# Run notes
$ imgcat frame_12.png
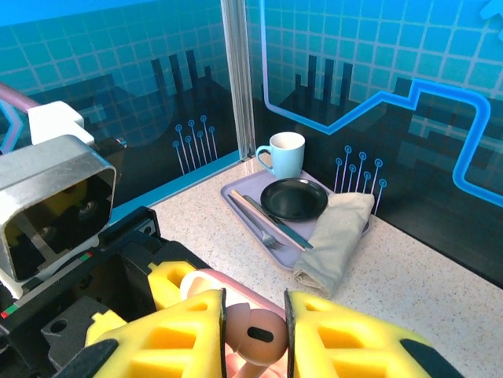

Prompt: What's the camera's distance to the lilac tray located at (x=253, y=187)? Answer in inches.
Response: 30.0

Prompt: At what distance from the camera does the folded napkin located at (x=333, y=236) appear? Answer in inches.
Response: 23.3

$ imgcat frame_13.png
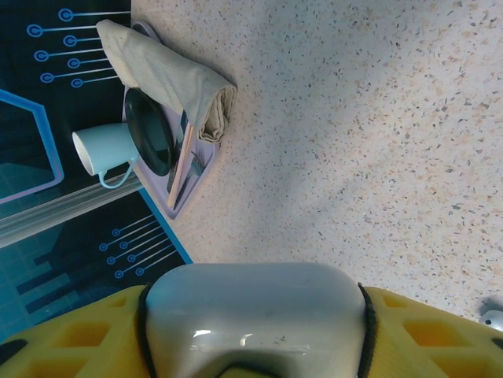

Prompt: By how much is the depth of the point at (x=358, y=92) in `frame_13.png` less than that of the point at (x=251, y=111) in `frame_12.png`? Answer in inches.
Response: 25.0

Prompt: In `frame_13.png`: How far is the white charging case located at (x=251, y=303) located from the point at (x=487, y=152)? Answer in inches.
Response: 7.2

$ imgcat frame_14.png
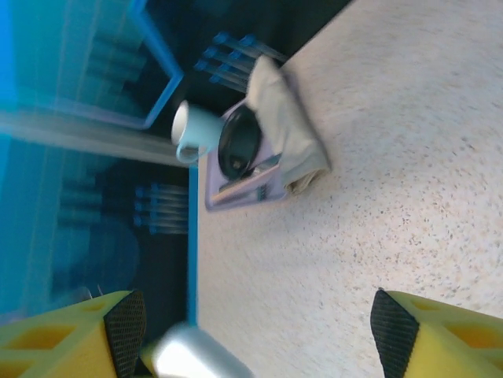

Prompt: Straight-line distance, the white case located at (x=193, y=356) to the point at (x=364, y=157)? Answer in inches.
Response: 12.1

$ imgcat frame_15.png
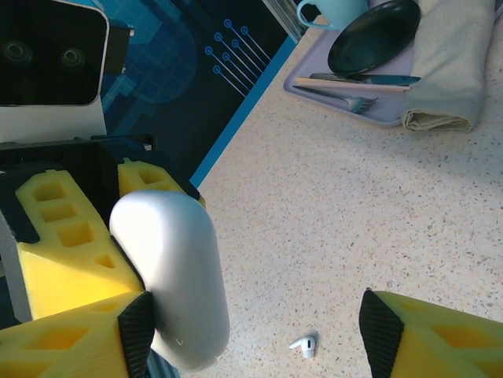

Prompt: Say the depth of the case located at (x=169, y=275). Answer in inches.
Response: 3.4

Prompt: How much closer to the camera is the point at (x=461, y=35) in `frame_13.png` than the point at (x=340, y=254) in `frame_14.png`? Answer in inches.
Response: 8.9

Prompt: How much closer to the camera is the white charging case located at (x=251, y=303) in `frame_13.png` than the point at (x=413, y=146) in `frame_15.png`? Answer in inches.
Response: 11.8

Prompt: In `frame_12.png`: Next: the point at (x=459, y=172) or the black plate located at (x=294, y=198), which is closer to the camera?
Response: point at (x=459, y=172)

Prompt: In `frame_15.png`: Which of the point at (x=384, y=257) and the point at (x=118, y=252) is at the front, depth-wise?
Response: point at (x=118, y=252)

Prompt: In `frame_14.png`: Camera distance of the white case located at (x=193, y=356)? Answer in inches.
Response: 6.6

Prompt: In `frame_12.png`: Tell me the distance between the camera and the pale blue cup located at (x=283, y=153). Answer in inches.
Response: 28.2

